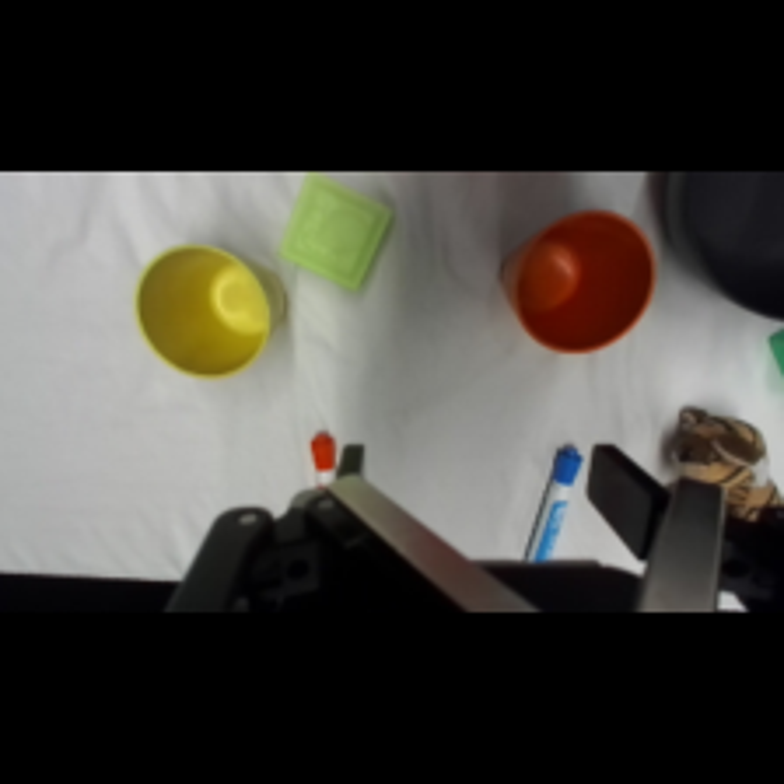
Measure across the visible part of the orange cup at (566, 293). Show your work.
True span ≈ 9.7 cm
Opposite edges: (522, 323), (647, 240)
Span in the image = √((647 - 522)² + (323 - 240)²) = 150 px
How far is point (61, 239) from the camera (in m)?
0.315
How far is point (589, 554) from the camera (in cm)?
39.3
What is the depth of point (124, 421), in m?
0.359
